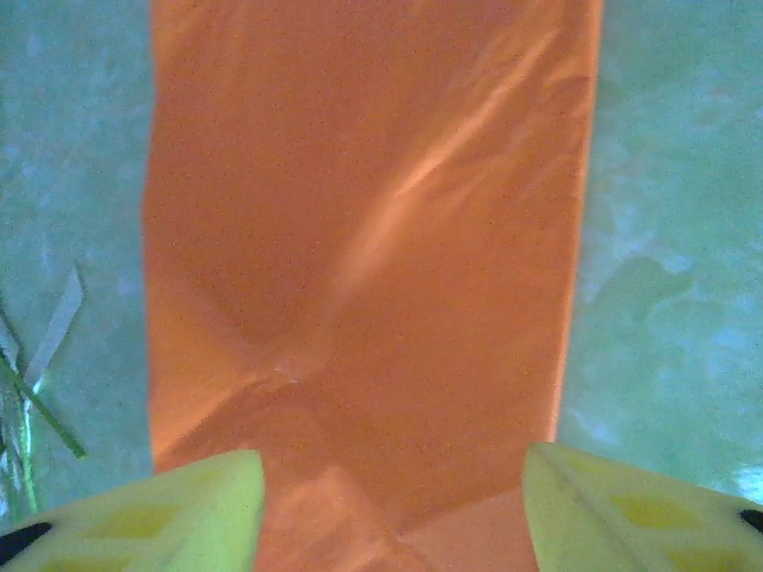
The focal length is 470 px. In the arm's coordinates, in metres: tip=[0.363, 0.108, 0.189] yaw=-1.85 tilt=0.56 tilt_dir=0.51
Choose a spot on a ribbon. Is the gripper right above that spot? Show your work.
Ribbon: at (59, 315)
Where the gripper would land: (524, 336)
Gap right in the image: about -0.387 m
Gap up in the image: about 0.006 m
Image right, in the arm's axes = (cos(yaw), sin(yaw)) = (cos(-1.85), sin(-1.85)) = (-0.276, -0.961)
Image up, in the arm's axes = (-sin(yaw), cos(yaw)) = (0.961, -0.276)
Move = gap right * image right + gap up * image up = -0.387 * (-0.276, -0.961) + 0.006 * (0.961, -0.276) = (0.113, 0.370) m
New position = tip + move = (0.363, 0.108) + (0.113, 0.370) = (0.476, 0.478) m
Length of the move = sqrt(0.113^2 + 0.370^2) = 0.387 m
Lined up (within 0.02 m)? 0.387 >= 0.02, so no
